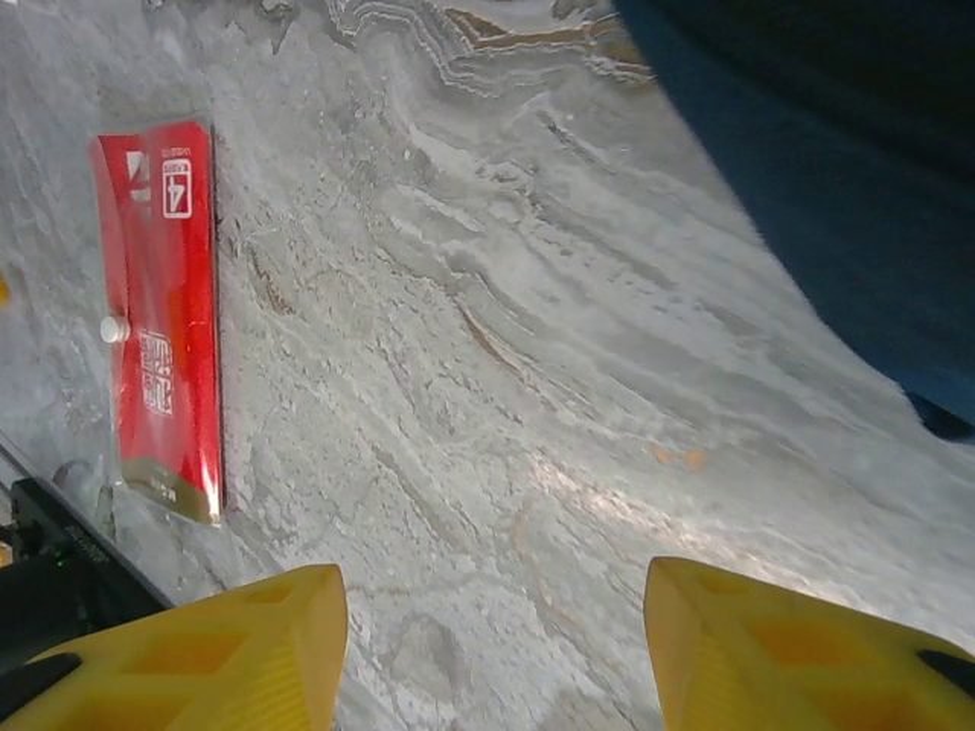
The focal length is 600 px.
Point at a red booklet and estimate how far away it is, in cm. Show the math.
Location: (154, 174)
Edge pixels: (149, 129), (173, 509)
Apparent size = √((173 − 149)² + (509 − 129)²) = 381 px
True size ≈ 16.3 cm
Depth = focal length × true size / apparent size = 600 × 16.3 / 381 = 25.7 cm
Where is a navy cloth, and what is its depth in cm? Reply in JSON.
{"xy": [834, 122], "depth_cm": 11.3}
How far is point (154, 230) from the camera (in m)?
0.245
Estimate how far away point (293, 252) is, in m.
0.209
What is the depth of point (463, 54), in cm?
15.9
